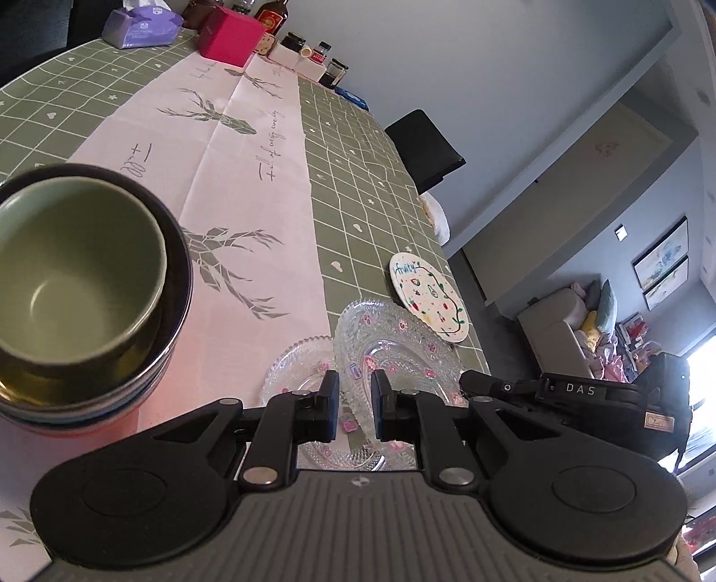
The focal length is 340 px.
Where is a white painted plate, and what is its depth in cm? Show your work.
Position in the image: (426, 293)
Edge pixels: (391, 258), (467, 334)
Span in the image = sqrt((467 - 391)^2 + (334 - 258)^2) = 107 px
Physical span ≈ 15.0 cm
Depth = focal length * physical span / span in the image = 340 * 15.0 / 107 = 47.7 cm
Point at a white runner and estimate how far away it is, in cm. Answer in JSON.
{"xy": [215, 140], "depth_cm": 37.7}
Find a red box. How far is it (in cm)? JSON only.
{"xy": [229, 37], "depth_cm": 53.6}
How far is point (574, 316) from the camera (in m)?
2.328
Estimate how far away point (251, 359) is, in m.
0.239
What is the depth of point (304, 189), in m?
0.437
